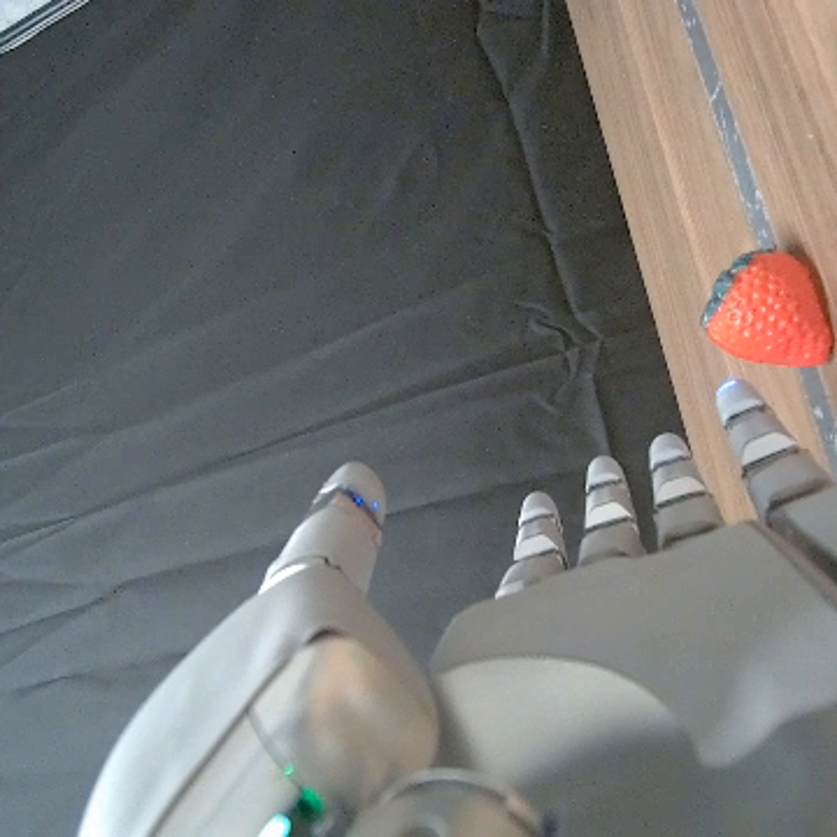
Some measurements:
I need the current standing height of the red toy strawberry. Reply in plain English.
It's 0.037 m tall.

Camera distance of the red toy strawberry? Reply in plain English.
Its depth is about 0.204 m.

